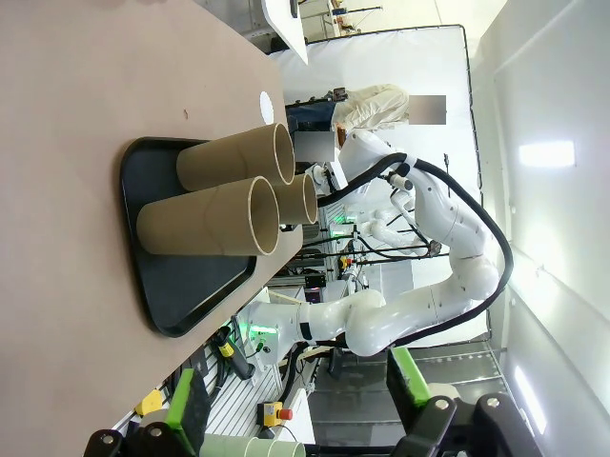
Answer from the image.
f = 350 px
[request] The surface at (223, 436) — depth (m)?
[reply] around 0.587 m
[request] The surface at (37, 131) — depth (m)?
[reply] around 0.247 m
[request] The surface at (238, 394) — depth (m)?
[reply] around 0.873 m
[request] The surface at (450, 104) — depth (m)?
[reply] around 3.165 m
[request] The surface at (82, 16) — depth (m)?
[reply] around 0.277 m
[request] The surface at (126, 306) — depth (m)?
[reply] around 0.366 m
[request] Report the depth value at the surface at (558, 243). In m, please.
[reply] around 2.392 m
